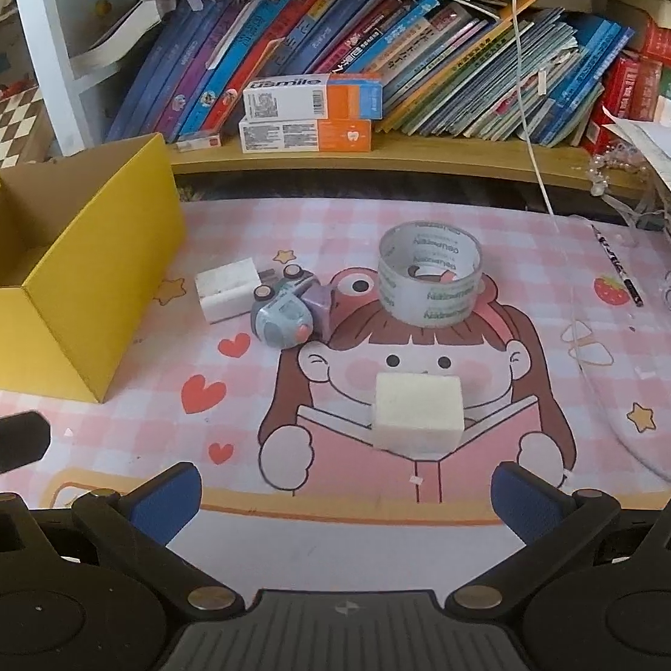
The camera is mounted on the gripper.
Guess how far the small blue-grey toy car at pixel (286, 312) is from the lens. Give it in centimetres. 30.5 centimetres
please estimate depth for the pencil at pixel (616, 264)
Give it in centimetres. 38.4 centimetres
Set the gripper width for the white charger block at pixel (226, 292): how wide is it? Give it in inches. 2.0 inches
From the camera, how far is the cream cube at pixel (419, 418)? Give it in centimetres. 25.7 centimetres
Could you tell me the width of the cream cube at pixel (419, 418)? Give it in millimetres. 54 millimetres
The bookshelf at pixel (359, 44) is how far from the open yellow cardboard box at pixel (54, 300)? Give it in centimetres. 39.3 centimetres
